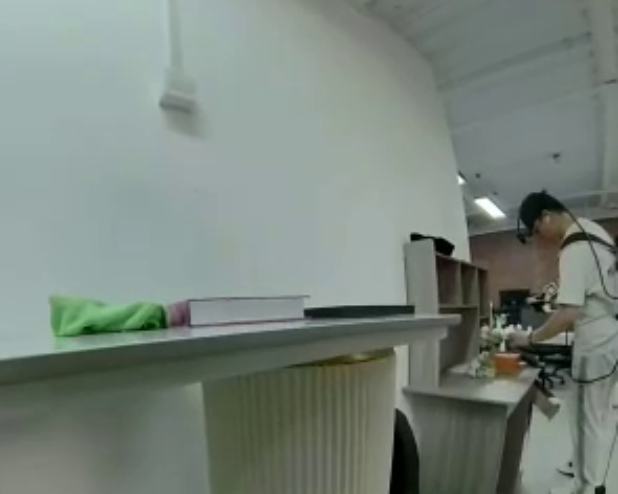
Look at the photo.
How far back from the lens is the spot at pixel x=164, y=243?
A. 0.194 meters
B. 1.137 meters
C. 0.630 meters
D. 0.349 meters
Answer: C. 0.630 meters
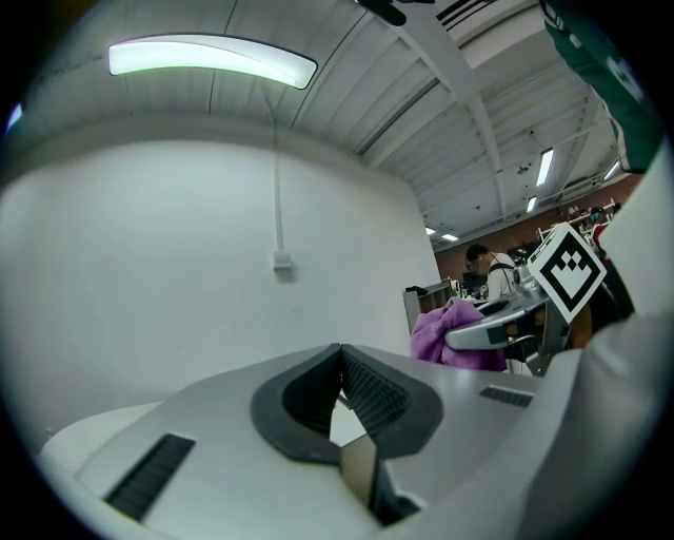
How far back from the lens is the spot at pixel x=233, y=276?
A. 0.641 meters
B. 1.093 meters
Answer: A. 0.641 meters
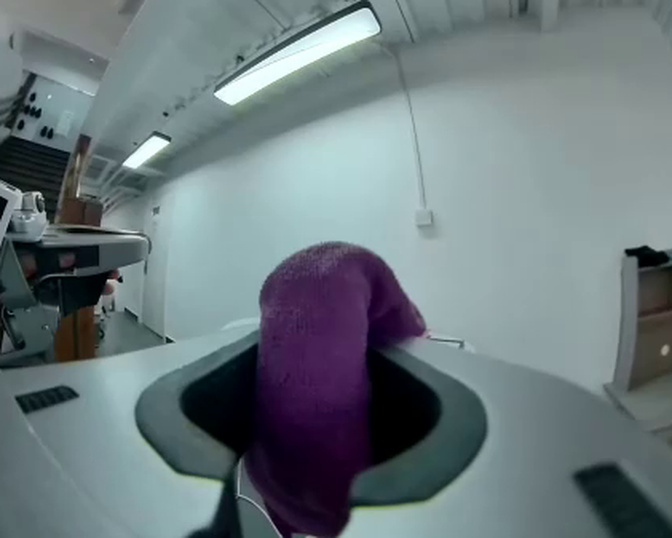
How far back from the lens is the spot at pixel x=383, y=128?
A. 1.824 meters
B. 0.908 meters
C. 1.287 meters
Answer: C. 1.287 meters
